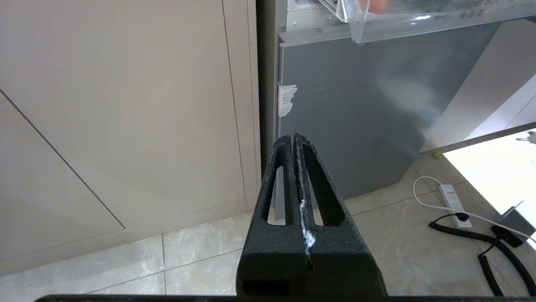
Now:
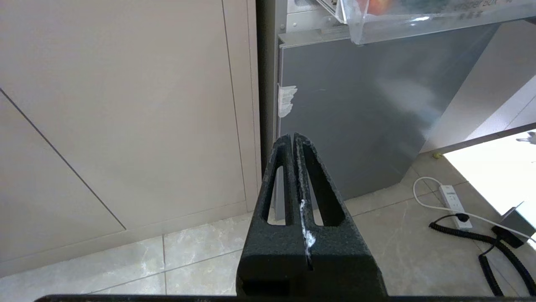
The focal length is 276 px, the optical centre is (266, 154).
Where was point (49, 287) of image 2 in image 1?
[48, 287]
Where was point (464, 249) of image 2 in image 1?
[464, 249]
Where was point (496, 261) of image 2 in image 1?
[495, 260]
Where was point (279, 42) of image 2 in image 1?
[280, 40]
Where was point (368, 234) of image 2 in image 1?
[367, 233]
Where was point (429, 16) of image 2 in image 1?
[430, 15]
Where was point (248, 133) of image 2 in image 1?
[248, 132]
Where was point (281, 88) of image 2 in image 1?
[281, 87]
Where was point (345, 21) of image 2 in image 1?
[345, 19]
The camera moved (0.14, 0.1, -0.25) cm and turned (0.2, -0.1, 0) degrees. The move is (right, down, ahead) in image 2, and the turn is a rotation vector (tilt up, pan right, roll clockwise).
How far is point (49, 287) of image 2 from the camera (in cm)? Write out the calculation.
Match in image 1: (48, 287)
Lens distortion: small
Without the rotation = (48, 287) rotated by (-0.2, 0.1, 0) degrees = (48, 288)
Parallax in x = 48 - 49 = -1 px, too small to triangulate
Depth ≈ 98.9 cm
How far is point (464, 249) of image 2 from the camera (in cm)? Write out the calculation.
Match in image 1: (464, 249)
Lens distortion: small
Without the rotation = (464, 249) rotated by (-0.2, 0.1, 0) degrees = (465, 250)
Parallax in x = 465 - 464 = 1 px, too small to triangulate
Depth ≈ 109.3 cm
